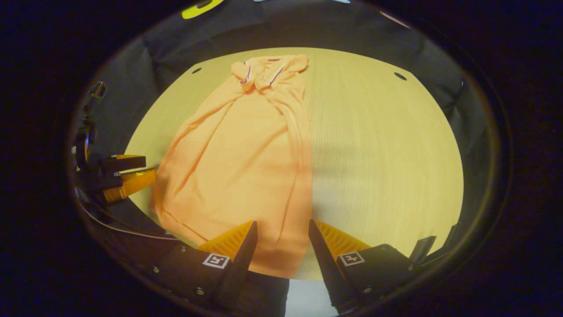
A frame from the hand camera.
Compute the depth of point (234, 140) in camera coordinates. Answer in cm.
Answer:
Around 20.7 centimetres.
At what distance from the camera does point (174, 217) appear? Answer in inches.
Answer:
Close to 6.6 inches.
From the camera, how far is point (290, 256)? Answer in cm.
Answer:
It's about 13.7 centimetres away.
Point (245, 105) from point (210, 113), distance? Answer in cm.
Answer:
Somewhere around 7.4 centimetres.
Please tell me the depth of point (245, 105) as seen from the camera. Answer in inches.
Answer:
Its depth is about 9.4 inches.
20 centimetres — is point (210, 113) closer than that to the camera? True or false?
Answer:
False
